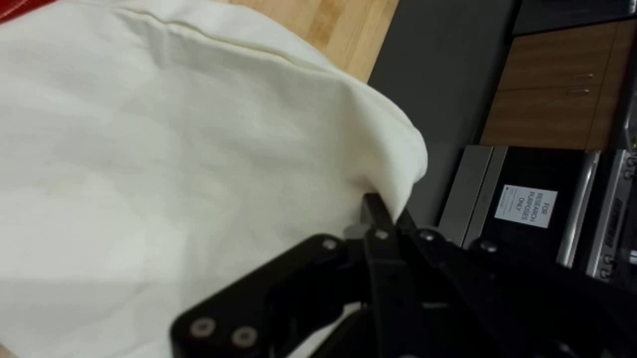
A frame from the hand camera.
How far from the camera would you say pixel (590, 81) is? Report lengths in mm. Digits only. 2064
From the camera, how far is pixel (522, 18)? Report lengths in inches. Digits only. 103.2
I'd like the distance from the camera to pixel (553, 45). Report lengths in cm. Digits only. 233.6
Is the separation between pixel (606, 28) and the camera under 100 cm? Nope.
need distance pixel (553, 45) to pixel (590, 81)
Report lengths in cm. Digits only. 41.1
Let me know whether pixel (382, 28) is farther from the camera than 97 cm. Nope.
